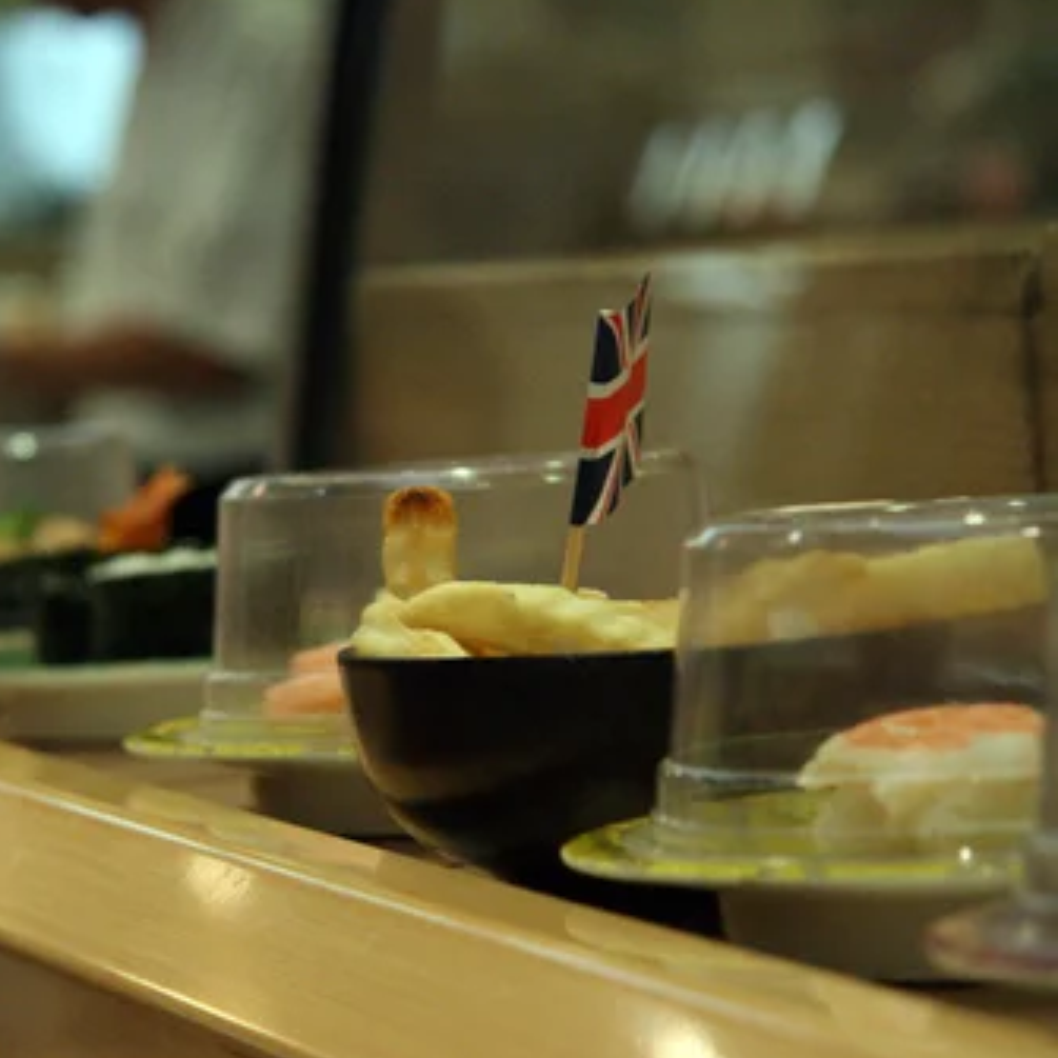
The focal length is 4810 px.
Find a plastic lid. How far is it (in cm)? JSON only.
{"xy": [339, 570], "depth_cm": 145.9}
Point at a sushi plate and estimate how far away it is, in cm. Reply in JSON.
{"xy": [813, 898], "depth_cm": 114.2}
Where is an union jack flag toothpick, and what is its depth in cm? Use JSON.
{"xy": [611, 421], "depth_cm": 129.0}
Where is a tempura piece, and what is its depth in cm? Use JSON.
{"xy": [538, 620], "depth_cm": 127.8}
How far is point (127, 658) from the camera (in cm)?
170.2
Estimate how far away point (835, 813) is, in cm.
115.0
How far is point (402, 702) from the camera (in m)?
1.26
